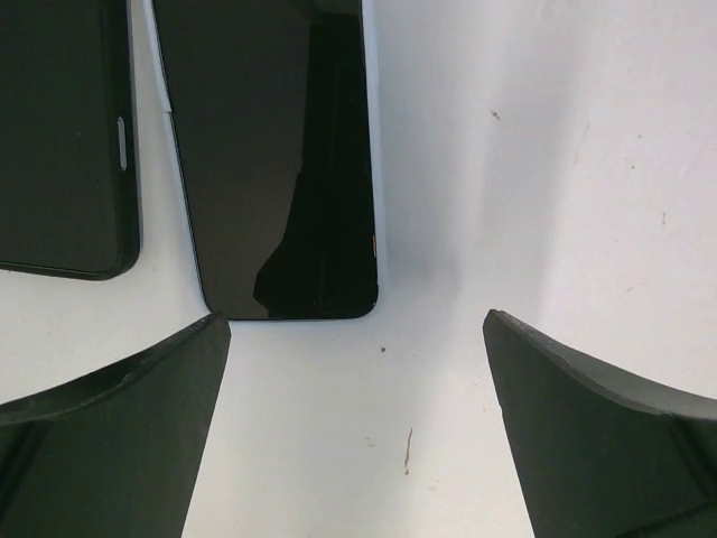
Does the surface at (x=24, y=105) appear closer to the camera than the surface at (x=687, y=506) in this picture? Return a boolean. False
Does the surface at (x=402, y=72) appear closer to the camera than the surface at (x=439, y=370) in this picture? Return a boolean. True
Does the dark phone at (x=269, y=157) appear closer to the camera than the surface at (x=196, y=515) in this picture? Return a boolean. True
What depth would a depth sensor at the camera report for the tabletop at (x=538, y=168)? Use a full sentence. The depth of the tabletop at (x=538, y=168) is 15.4 centimeters.
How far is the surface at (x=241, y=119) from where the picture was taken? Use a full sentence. The distance from the camera to the surface at (x=241, y=119) comes out to 14.8 centimeters.
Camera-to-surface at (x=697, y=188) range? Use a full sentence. In this image, the depth of the surface at (x=697, y=188) is roughly 15.3 centimeters.
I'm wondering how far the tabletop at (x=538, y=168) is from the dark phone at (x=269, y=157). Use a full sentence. The straight-line distance between the dark phone at (x=269, y=157) and the tabletop at (x=538, y=168) is 9.5 centimeters.
